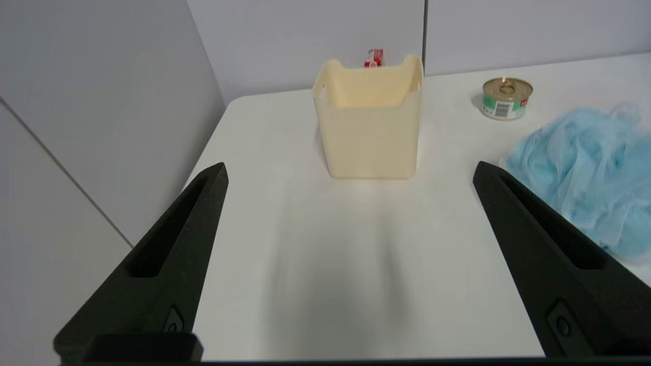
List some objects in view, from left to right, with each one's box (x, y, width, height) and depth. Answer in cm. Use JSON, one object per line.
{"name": "cream plastic bin", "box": [313, 55, 110, 124], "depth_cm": 34.7}
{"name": "tin can", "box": [481, 77, 52, 43], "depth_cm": 45.4}
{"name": "light blue plastic bag", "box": [505, 104, 146, 158], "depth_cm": 25.1}

